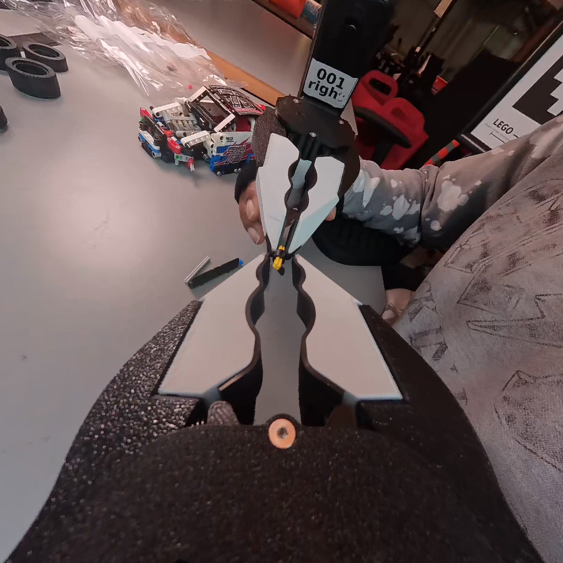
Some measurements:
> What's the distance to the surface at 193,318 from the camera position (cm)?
The camera is 8.8cm from the surface at 193,318.
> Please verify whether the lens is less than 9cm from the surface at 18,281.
no
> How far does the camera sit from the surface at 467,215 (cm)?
That's 31.7cm.
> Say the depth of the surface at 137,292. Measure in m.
Approximately 0.205m.
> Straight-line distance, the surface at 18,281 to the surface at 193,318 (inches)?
Approximately 7.3in.
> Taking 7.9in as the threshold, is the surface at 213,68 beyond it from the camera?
yes
